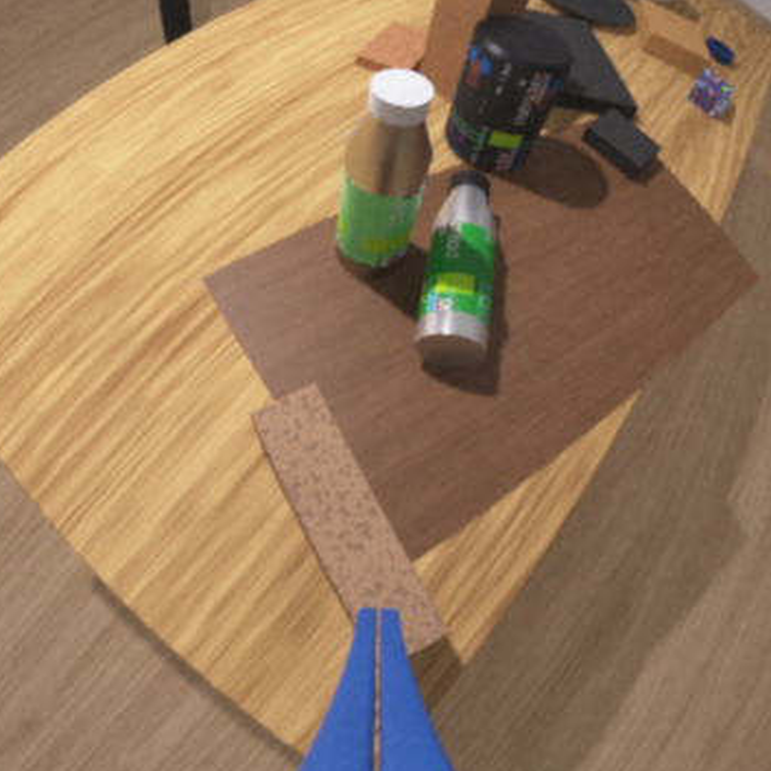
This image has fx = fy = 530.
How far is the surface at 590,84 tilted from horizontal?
0 deg.
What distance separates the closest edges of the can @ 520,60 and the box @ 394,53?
6.1 cm.
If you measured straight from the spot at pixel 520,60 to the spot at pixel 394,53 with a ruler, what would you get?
17.8 cm.
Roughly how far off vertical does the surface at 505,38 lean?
89 deg.
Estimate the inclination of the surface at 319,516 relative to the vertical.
90 deg.
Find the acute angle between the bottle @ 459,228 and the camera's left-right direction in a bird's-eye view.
80 deg.
